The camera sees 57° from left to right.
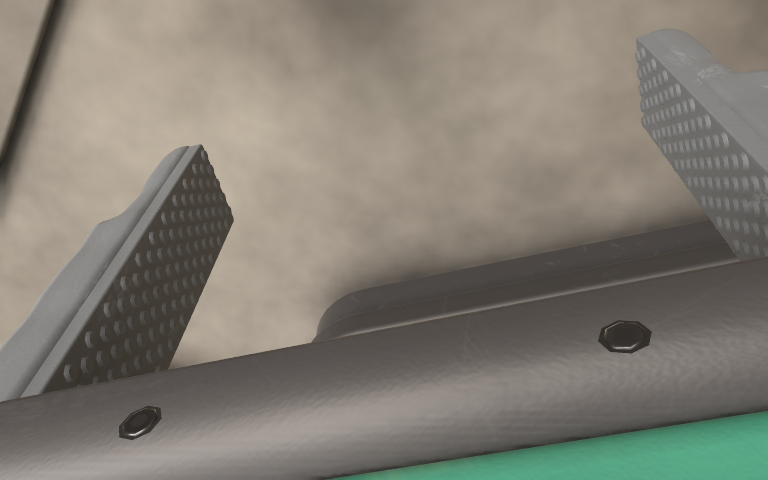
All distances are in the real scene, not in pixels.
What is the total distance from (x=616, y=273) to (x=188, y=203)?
462 mm

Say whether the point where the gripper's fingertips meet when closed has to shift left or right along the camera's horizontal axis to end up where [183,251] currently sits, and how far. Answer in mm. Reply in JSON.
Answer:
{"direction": "left", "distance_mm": 54}

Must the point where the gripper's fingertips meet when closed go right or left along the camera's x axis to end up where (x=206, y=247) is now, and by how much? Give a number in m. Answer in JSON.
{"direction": "left", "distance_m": 0.052}

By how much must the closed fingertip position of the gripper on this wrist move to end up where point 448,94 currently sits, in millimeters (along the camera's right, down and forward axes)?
(45, -94, 410)

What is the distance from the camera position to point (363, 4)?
55.6 centimetres

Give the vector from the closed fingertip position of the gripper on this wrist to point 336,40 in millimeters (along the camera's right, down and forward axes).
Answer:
(-47, -133, 388)

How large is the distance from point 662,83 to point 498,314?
0.329ft

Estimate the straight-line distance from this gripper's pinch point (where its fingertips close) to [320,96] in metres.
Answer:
0.428

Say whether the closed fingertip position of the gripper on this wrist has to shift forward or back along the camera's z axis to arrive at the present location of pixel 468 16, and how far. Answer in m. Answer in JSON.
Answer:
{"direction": "forward", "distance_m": 0.376}

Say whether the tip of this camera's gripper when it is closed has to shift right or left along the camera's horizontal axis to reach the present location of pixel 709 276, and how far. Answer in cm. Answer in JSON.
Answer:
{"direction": "right", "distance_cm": 2.4}

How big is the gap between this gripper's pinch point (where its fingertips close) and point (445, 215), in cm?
47.3

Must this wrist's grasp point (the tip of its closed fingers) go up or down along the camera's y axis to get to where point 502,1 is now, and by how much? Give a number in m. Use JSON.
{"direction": "up", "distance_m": 0.158}

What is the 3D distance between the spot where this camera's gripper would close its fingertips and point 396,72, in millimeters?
416

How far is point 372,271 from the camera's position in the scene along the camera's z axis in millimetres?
689

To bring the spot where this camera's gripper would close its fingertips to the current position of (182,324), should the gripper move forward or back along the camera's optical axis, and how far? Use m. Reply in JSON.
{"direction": "back", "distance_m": 0.029}

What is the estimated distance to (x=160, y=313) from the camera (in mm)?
145

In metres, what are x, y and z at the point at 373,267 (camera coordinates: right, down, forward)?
(-0.010, 0.026, 0.687)

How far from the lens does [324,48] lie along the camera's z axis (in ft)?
1.888

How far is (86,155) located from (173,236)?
0.525m

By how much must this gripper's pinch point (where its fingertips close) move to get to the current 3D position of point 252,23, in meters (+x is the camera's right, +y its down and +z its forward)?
(-0.113, -0.145, 0.383)
